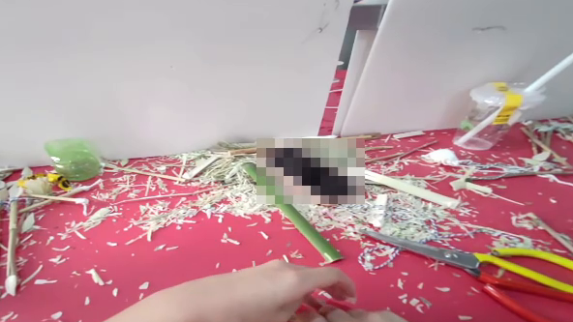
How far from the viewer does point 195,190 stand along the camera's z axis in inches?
17.58

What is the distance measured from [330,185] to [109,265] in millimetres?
321

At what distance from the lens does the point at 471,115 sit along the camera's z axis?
2.099ft

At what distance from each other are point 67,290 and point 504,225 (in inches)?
20.62

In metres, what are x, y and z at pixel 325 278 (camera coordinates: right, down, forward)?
(0.028, 0.114, 0.218)

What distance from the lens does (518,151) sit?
0.614m

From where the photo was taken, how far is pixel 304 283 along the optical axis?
0.206 metres

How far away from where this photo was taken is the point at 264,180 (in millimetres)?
510

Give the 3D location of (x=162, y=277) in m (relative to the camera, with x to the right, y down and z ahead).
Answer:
(-0.132, 0.165, 0.292)

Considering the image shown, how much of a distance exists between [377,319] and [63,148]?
0.495 m

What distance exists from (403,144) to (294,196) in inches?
11.21

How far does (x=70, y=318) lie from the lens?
0.238 m

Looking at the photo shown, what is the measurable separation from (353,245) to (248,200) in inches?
6.17

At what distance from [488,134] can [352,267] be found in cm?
45.9

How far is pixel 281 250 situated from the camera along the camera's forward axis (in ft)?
1.135

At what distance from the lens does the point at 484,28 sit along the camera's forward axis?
523mm

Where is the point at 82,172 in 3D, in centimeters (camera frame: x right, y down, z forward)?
(-33.5, 2.2, 45.4)

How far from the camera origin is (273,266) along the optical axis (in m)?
0.216
